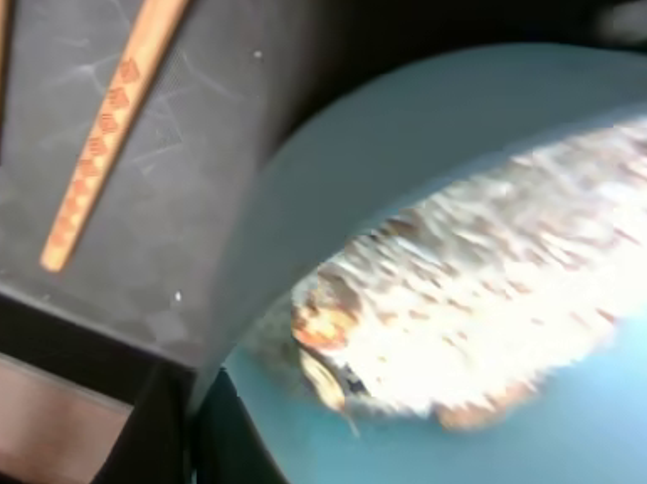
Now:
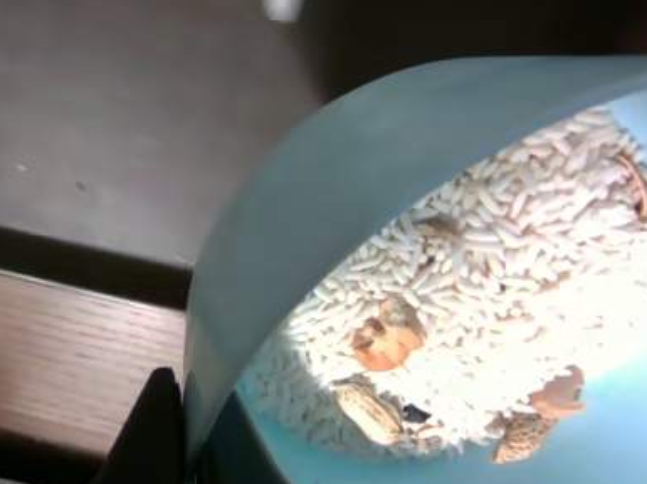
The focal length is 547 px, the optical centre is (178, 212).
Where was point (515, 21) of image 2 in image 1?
out of view
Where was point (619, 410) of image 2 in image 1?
out of view
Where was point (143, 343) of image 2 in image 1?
hidden
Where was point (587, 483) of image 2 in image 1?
out of view
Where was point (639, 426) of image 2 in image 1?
out of view
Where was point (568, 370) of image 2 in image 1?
out of view
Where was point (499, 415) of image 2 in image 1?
out of view
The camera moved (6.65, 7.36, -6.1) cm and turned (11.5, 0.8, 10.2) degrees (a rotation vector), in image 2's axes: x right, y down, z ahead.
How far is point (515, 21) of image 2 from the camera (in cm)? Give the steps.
In image 1: out of view, so can't triangulate
Estimated depth ~ 17.8 cm
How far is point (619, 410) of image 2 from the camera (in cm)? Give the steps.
In image 1: out of view, so can't triangulate
Estimated depth ~ 12.3 cm
